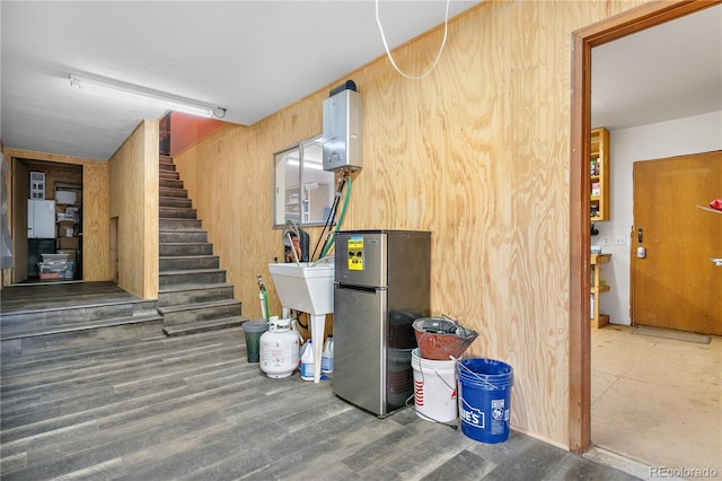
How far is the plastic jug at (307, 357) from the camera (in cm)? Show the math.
Edges: (308, 339), (308, 380)
Actual size ≈ 34.2 cm
Size in pixels = 380 - 339 = 41 px
Focal length ≈ 370 px
Depth = focal length × actual size / size in pixels = 370 × 34.2 / 41 = 308.6 cm
